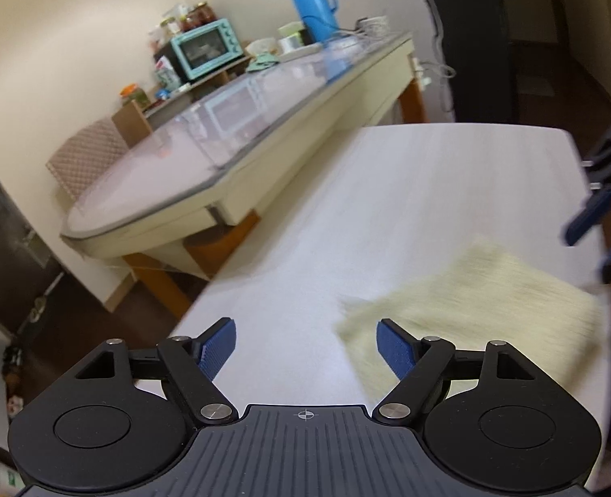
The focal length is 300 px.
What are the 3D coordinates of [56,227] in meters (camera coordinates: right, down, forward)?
(-1.365, -0.115, 1.247)

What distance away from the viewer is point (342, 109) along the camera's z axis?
510 millimetres

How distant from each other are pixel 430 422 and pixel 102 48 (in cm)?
203.1

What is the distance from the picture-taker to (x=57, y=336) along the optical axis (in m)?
1.67

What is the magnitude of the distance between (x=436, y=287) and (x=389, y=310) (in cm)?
3.9

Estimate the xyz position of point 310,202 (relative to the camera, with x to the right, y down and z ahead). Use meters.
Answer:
(0.007, -0.058, 0.382)

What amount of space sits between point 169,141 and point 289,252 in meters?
0.49

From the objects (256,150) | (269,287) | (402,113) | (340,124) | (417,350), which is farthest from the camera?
(402,113)

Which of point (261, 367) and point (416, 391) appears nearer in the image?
point (416, 391)

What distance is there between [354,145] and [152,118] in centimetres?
147.8

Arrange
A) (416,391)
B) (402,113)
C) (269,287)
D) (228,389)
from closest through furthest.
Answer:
(416,391) < (228,389) < (269,287) < (402,113)

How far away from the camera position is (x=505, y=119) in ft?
3.00

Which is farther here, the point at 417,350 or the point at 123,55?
the point at 123,55

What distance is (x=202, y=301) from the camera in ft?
1.06

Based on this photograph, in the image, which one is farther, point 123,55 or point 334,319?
point 123,55

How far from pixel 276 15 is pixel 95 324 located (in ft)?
7.13

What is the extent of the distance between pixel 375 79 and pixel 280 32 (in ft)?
2.25

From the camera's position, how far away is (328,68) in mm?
584

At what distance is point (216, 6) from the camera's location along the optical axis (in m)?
1.41

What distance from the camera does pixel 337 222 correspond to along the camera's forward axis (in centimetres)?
33.5

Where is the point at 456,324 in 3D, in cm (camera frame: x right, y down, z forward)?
(10.0, 5.0, 17.8)

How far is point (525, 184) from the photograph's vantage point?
0.26 metres

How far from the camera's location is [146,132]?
49.66 inches
